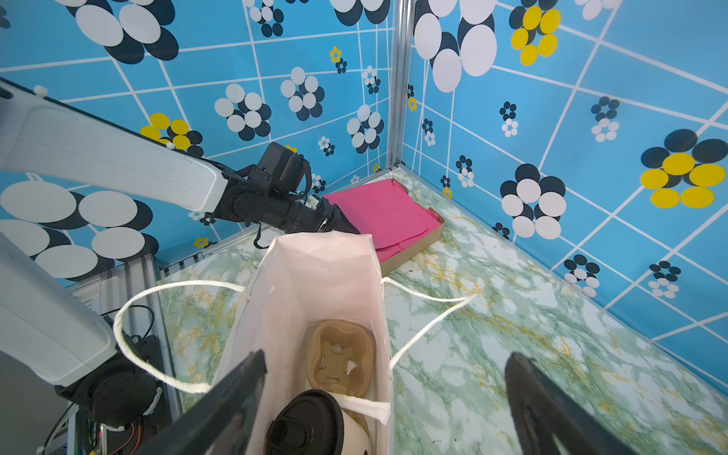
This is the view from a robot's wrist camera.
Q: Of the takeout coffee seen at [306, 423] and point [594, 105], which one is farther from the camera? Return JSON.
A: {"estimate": "point [594, 105]"}
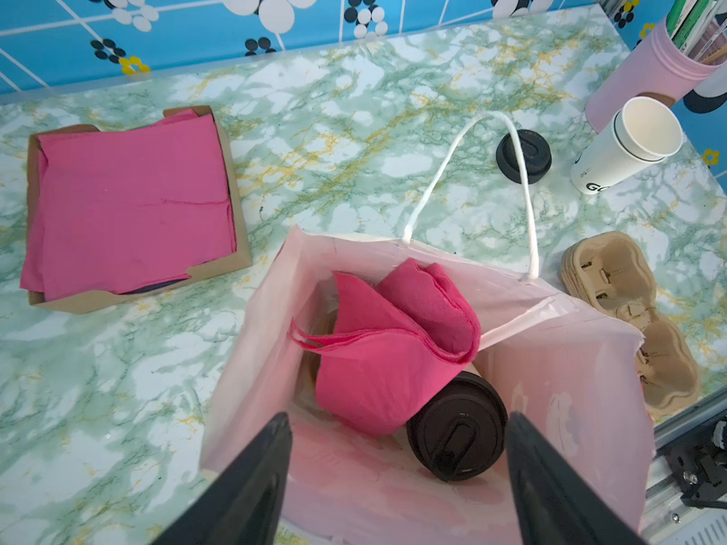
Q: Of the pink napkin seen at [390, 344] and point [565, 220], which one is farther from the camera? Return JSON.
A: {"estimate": "point [565, 220]"}
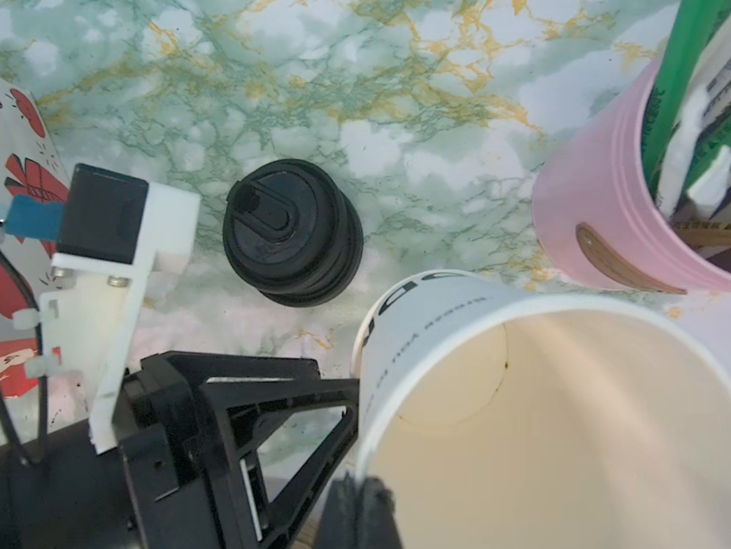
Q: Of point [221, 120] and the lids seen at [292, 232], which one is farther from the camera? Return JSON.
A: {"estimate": "point [221, 120]"}
